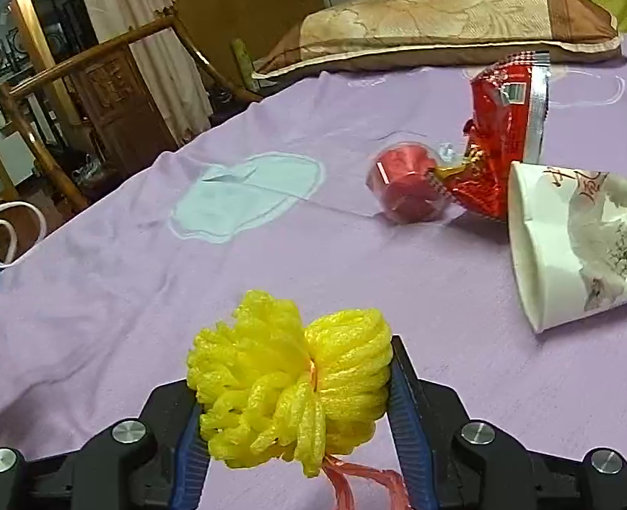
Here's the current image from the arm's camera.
**Question:** Depth estimate for the point at (x=570, y=277), please.
**Answer:** Approximately 18.5 cm.

**Question:** What's the depth to the point at (x=82, y=288)?
**Answer:** It's roughly 35.0 cm from the lens.

**Question:** Checking: how far is the point at (x=444, y=310) from my camera right now?
**Answer:** Close to 23.7 cm.

**Question:** Tell me how far into the scene the point at (x=57, y=247) sits, measured from the camera.
**Answer:** I'd estimate 42.6 cm.

**Question:** the depth at the point at (x=153, y=8)?
**Answer:** Roughly 166.4 cm.

**Question:** Please estimate how far the point at (x=444, y=310) lies from the point at (x=570, y=277).
**Answer:** Somewhere around 7.4 cm.

